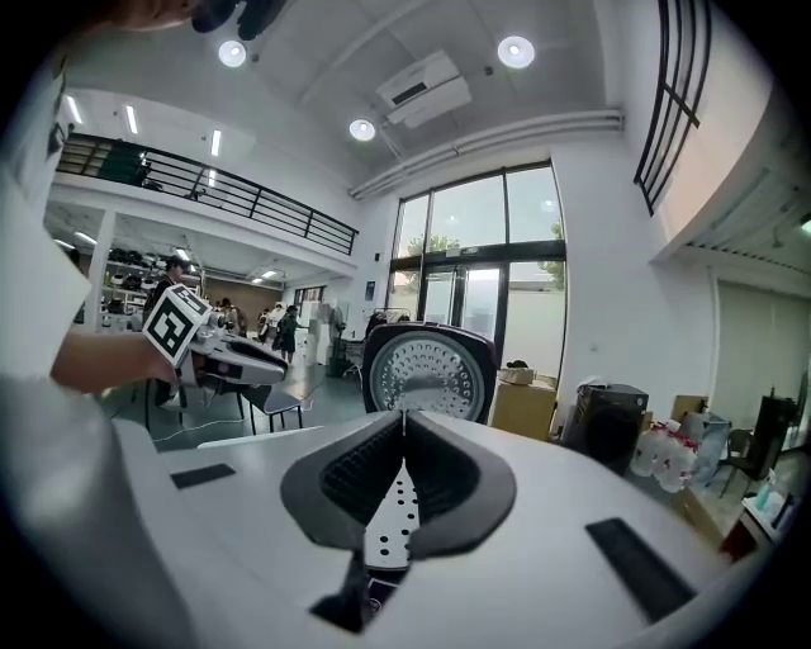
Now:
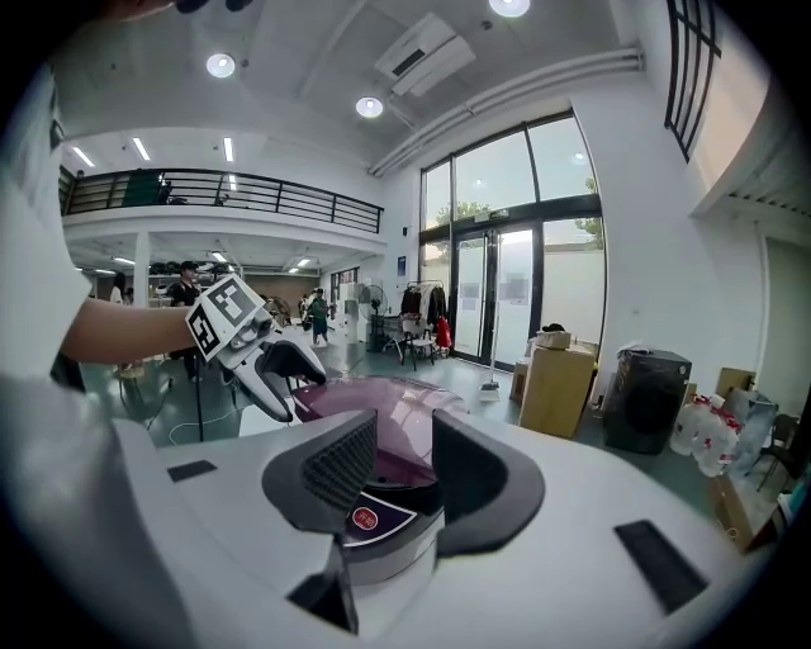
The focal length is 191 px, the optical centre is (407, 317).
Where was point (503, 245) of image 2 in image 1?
[471, 280]
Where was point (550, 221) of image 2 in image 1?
[517, 262]
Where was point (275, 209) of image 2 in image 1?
[249, 215]
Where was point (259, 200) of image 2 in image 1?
[234, 202]
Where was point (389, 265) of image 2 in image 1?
[357, 288]
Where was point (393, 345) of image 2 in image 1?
[354, 371]
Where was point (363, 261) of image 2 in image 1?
[330, 281]
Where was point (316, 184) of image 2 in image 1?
[295, 196]
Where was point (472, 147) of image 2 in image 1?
[451, 185]
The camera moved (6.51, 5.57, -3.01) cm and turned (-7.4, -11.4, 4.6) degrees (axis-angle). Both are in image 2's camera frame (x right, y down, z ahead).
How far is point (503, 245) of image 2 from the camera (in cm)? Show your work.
Match in image 1: (471, 280)
Lens distortion: too large to triangulate
Depth by eye ≈ 294.7 cm
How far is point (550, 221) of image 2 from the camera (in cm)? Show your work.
Match in image 1: (517, 262)
Lens distortion: too large to triangulate
Depth by eye ≈ 231.0 cm
